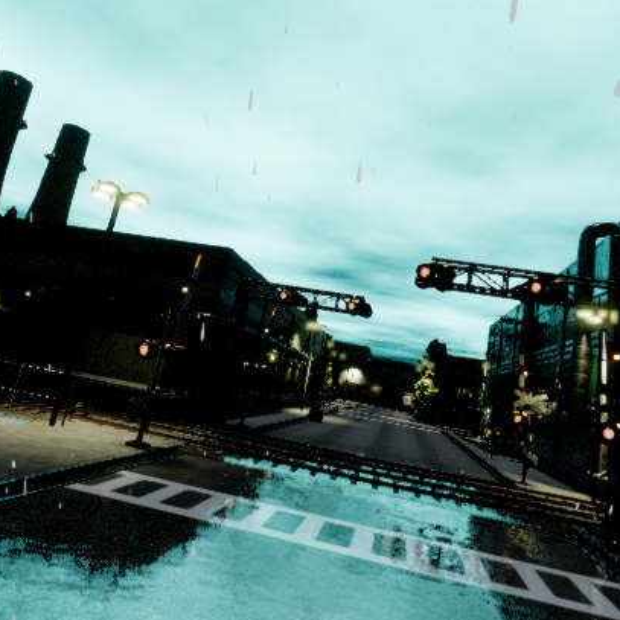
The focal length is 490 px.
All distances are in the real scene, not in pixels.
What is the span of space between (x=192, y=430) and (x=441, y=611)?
18189mm

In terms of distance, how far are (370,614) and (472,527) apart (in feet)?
29.4

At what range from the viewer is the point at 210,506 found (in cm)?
1387

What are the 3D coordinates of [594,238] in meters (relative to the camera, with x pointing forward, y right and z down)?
(29.07, 17.73, -4.35)

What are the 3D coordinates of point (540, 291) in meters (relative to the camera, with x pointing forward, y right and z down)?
(17.81, 8.64, -0.65)

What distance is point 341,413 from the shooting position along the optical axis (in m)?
71.0

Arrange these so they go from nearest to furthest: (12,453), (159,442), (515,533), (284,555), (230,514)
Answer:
1. (284,555)
2. (230,514)
3. (12,453)
4. (515,533)
5. (159,442)

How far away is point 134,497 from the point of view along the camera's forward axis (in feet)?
44.3

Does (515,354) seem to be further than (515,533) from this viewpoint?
Yes

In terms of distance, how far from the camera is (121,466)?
16.3 m

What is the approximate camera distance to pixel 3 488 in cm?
1191

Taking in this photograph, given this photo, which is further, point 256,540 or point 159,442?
point 159,442

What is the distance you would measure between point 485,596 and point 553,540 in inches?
308

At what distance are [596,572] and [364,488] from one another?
8.09 m

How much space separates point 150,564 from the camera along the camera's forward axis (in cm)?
954

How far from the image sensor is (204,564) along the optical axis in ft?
32.6

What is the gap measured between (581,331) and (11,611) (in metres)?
29.3

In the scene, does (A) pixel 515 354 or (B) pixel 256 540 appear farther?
(A) pixel 515 354

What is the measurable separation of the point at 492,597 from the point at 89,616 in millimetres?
7913

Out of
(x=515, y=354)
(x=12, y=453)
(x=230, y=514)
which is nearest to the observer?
(x=230, y=514)

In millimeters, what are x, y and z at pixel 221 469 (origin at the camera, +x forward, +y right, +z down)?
(18786, -3182, 5884)

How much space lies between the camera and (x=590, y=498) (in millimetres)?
26444

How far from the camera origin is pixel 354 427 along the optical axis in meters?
50.0
